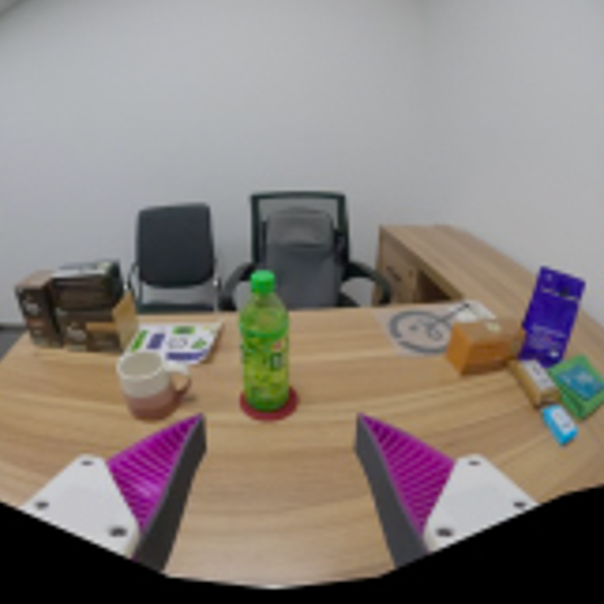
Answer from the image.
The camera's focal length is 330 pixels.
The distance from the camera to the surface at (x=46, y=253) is 159.2 centimeters.
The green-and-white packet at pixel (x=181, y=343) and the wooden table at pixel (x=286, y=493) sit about 37.6 centimeters from each other.
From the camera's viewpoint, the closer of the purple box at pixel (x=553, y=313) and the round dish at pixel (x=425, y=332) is the purple box.
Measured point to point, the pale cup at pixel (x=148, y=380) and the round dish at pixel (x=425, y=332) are 54.6 centimeters apart.
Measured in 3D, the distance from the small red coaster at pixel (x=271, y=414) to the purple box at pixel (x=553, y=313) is 56.9 centimeters.
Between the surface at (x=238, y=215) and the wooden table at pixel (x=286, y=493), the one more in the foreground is the wooden table at pixel (x=286, y=493).
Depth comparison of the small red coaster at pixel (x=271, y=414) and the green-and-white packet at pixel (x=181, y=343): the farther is the green-and-white packet.
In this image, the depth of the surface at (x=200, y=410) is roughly 45.8 centimeters.
